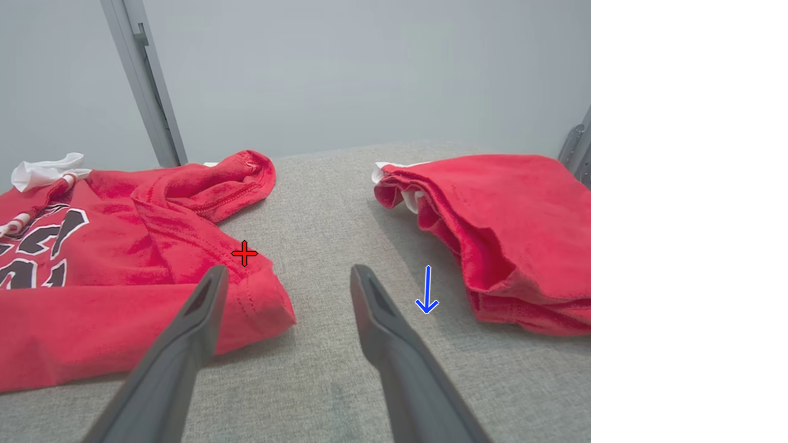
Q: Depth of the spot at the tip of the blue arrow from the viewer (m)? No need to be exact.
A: approx. 0.17 metres
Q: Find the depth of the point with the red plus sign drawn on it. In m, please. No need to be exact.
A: approx. 0.17 metres
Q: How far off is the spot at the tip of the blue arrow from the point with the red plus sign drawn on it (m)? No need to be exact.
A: approx. 0.11 metres
